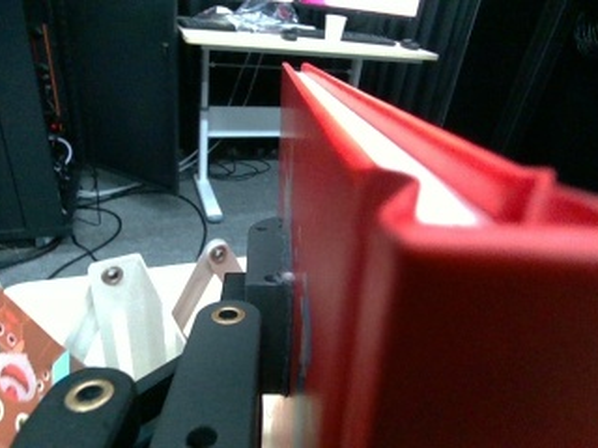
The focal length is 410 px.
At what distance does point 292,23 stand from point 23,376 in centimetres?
184.0

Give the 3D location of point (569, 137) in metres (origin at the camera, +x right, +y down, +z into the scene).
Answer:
(0.950, -0.307, 1.493)

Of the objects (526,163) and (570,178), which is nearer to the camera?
(570,178)

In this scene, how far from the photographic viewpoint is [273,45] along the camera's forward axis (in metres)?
1.473

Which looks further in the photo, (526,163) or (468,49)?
(526,163)

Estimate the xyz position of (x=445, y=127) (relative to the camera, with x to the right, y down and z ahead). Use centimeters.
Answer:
(56.5, -37.4, 161.4)

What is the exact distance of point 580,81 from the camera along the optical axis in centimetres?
145.0

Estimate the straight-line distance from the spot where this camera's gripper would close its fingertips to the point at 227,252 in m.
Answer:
0.106

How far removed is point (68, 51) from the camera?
66.02 inches

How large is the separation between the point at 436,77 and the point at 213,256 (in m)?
2.630

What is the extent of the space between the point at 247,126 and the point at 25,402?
1.920 metres

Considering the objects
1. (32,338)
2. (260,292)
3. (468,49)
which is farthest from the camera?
(468,49)

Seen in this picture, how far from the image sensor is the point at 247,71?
2088mm

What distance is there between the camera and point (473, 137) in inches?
65.50

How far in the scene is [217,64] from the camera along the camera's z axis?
201.3 centimetres

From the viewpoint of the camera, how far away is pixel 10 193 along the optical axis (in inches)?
49.06

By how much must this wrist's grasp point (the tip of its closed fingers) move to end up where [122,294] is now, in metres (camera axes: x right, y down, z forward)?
(-0.085, 0.026, 0.073)

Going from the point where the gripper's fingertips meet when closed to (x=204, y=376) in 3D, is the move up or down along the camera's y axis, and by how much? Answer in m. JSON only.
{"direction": "down", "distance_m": 0.017}

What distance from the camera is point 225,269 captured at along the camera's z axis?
8.39 inches

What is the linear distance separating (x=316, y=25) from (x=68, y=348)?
6.553 feet

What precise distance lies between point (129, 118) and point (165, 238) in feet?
1.782

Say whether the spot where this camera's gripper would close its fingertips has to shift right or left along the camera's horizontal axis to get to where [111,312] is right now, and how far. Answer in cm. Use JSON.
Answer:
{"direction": "left", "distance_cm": 9.2}

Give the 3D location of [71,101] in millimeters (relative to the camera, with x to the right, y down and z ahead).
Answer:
(-1031, -556, 1763)

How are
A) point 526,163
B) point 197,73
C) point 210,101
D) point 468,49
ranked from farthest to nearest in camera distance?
point 210,101 → point 197,73 → point 526,163 → point 468,49

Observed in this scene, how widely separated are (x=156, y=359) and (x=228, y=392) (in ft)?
0.509

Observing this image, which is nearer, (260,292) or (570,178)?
(260,292)

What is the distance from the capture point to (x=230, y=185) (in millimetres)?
2066
